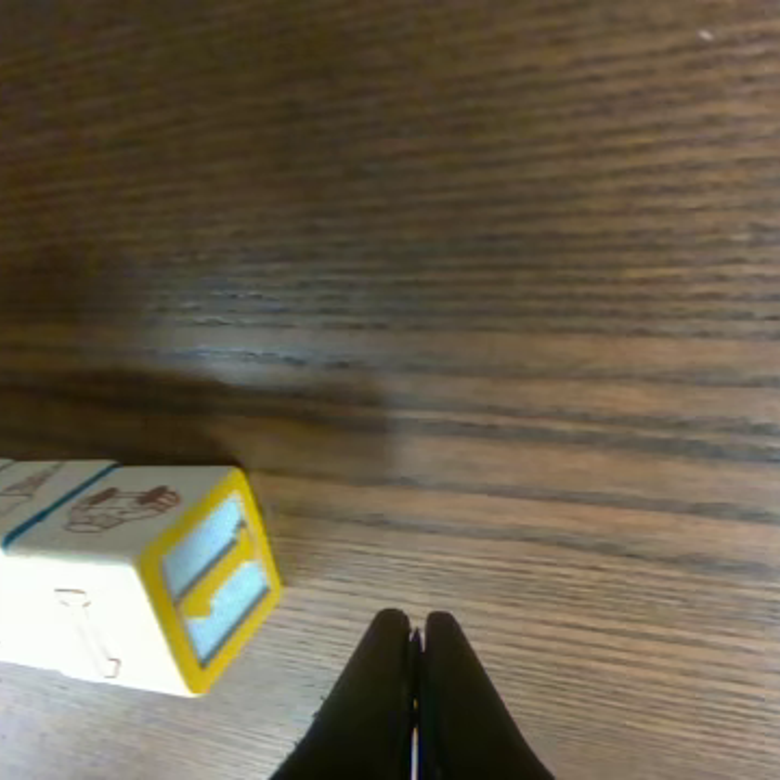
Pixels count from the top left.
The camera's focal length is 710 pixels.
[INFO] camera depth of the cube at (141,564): 10.9 cm.
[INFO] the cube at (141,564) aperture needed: 4.5 cm.
